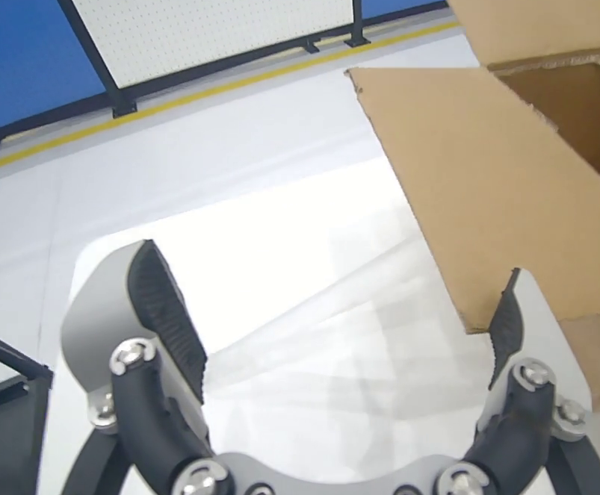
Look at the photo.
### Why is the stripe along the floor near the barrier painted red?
It's yellow, not red.

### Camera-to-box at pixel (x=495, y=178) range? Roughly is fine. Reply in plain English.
The box at pixel (x=495, y=178) lies at roughly 174 millimetres from the camera.

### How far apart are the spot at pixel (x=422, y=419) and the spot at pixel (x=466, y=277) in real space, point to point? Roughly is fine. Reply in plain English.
The spot at pixel (x=422, y=419) and the spot at pixel (x=466, y=277) are 186 millimetres apart.

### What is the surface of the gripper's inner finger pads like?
The dark inner pads look ridged.

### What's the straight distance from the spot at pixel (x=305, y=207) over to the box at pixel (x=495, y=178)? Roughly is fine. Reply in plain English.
A string stretched from the spot at pixel (x=305, y=207) to the box at pixel (x=495, y=178) would measure 281 millimetres.

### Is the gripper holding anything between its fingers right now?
No, it's empty.

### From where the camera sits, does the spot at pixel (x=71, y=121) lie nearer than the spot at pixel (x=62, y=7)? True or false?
False

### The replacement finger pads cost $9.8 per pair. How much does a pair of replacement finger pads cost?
$9.8 per pair

